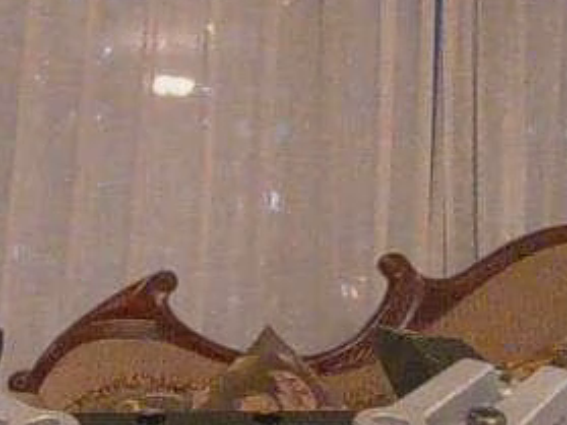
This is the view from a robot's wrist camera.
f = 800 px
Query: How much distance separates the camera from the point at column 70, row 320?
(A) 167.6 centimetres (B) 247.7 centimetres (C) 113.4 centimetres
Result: (B) 247.7 centimetres
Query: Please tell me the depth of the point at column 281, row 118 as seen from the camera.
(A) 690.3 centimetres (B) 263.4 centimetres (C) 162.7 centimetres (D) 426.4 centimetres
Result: (B) 263.4 centimetres
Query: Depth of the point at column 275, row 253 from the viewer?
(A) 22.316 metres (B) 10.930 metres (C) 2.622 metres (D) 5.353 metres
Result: (C) 2.622 metres
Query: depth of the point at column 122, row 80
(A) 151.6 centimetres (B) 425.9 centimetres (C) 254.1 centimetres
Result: (C) 254.1 centimetres
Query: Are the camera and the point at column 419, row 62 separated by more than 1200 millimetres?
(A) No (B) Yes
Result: (B) Yes
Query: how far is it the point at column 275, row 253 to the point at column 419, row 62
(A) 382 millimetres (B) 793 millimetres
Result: (B) 793 millimetres
